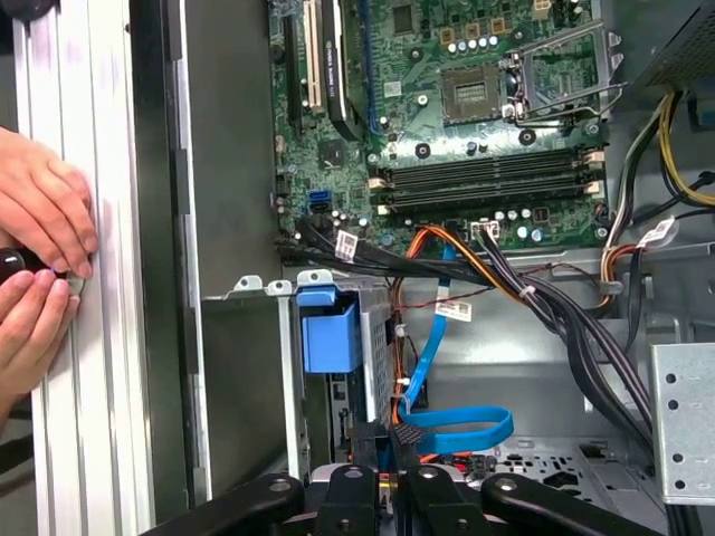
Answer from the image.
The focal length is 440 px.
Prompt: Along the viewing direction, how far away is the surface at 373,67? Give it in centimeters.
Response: Looks like 35.1 cm.

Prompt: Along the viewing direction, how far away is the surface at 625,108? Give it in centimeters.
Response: Looks like 31.0 cm.

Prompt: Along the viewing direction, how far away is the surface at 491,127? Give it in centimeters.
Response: Looks like 32.7 cm.

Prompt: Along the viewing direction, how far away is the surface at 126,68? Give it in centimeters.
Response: Looks like 42.9 cm.

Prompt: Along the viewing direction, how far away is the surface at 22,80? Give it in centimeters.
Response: Looks like 46.3 cm.

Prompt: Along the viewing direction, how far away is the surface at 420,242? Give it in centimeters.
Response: Looks like 30.3 cm.

